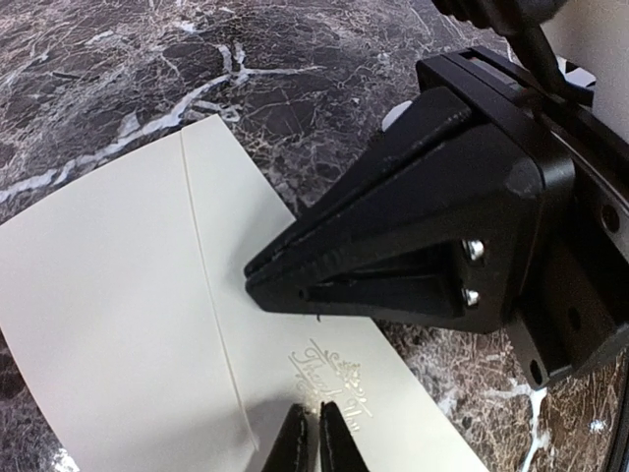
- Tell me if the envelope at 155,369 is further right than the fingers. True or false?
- False
